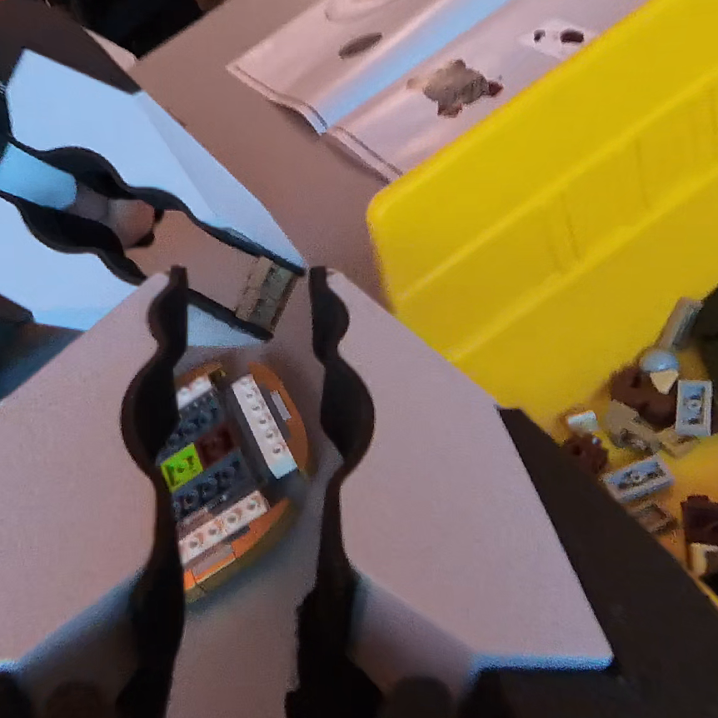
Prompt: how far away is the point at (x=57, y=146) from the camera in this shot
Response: 17.0 centimetres

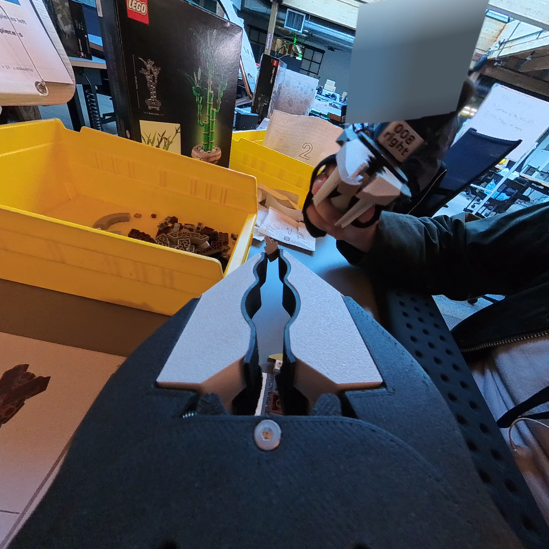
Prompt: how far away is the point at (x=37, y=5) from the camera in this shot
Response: 27.6 centimetres

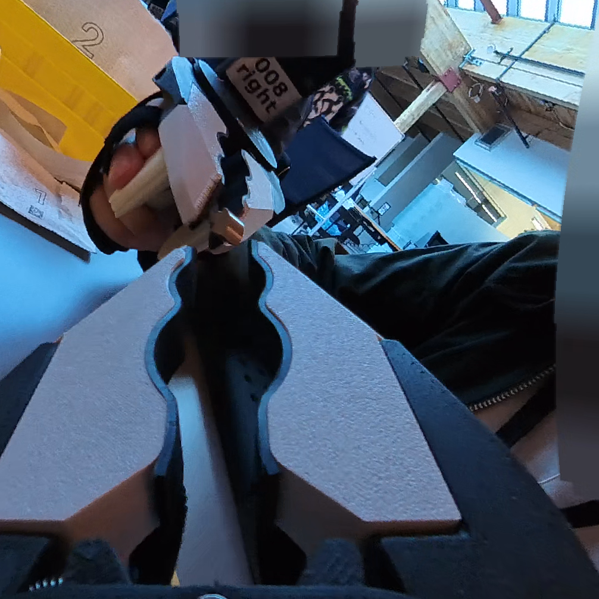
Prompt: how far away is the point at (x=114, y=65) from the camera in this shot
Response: 55.7 centimetres

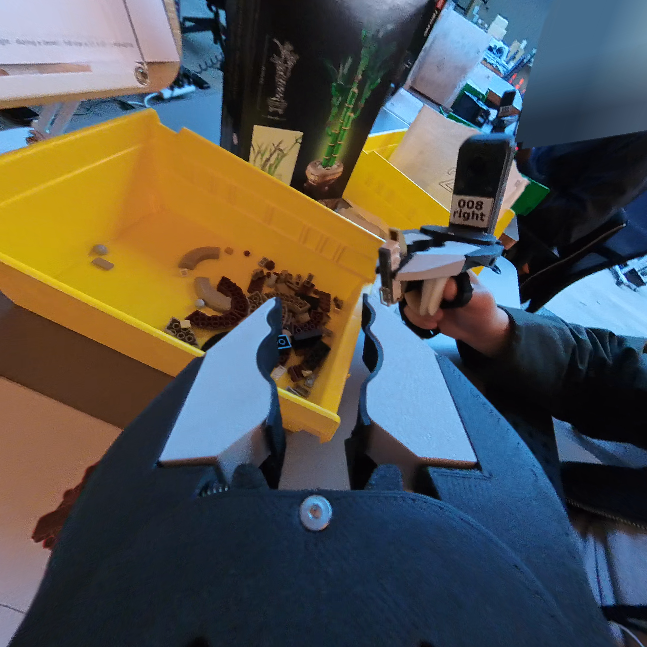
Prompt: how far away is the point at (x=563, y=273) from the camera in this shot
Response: 103.2 centimetres

